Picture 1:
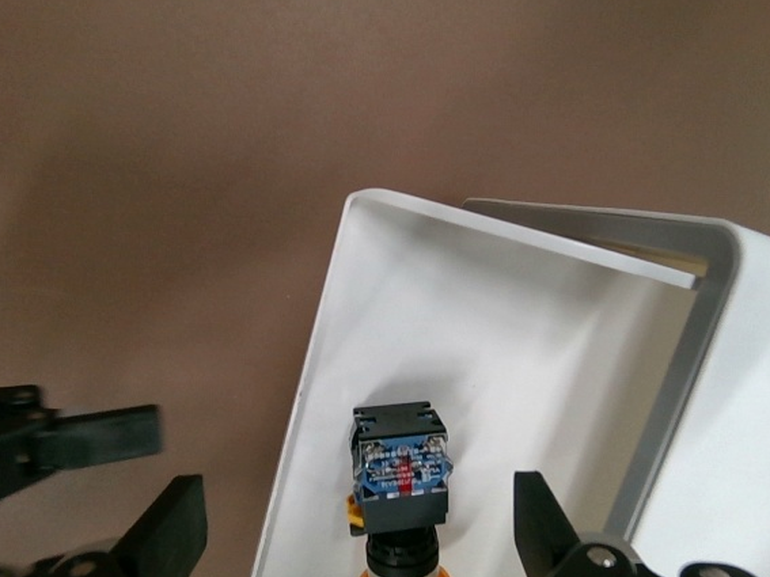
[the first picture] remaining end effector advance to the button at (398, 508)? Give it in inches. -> 1.5 inches
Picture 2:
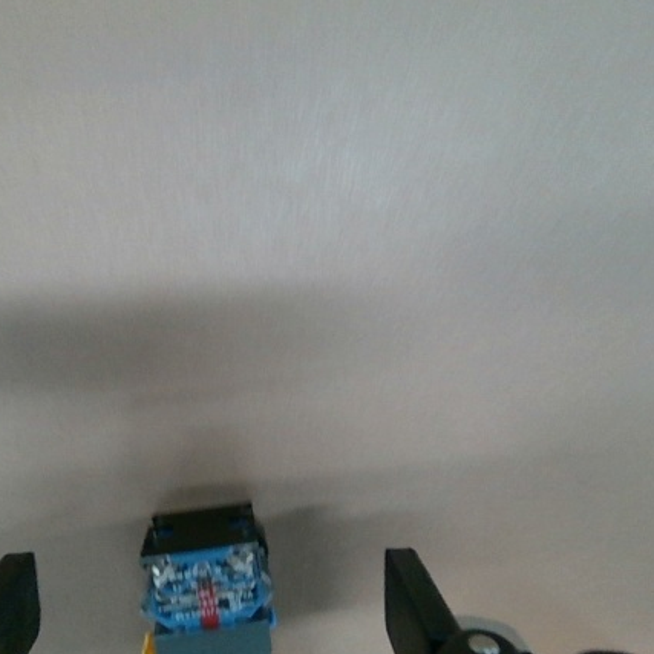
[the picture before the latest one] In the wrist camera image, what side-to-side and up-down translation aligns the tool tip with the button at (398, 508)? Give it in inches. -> right: 0.5 inches; down: 1.2 inches
